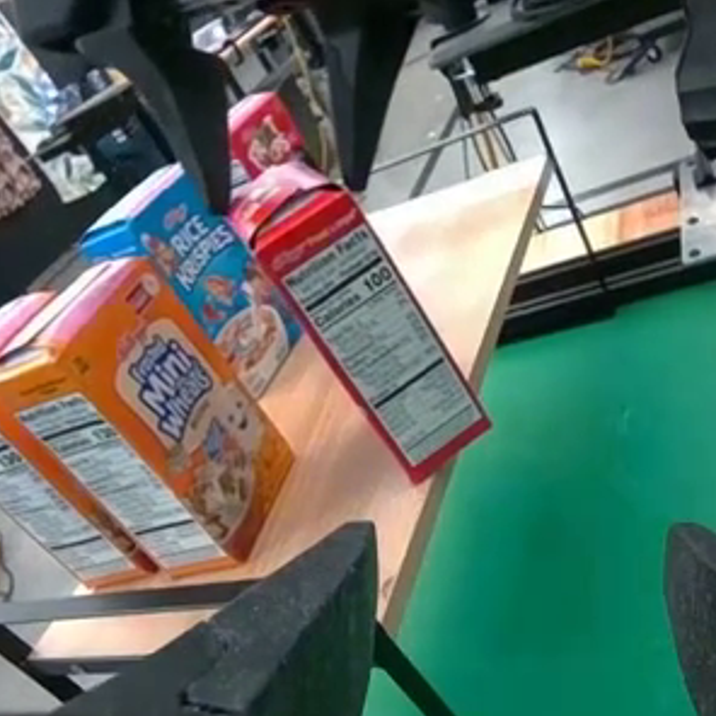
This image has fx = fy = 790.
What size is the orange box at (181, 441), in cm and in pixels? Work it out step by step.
Physical size: about 12.7 cm
Opposite edges: (47, 308), (264, 522)
Size in pixels = sqrt((264 - 47)^2 + (522 - 308)^2) = 305 px
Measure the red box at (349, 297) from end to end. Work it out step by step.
Physical size: about 13.2 cm
Opposite edges: (266, 172), (454, 454)
Size in pixels = sqrt((454 - 266)^2 + (454 - 172)^2) = 339 px
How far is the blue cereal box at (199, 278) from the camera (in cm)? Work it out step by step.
Physical size: about 12.6 cm
Opposite edges: (122, 200), (282, 361)
Size in pixels = sqrt((282 - 122)^2 + (361 - 200)^2) = 227 px
Distance from the camera = focal length * physical size / size in pixels = 790 * 12.6 / 227 = 43.9 cm
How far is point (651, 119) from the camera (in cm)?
309.9
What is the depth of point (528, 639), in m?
0.434
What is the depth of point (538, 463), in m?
0.543
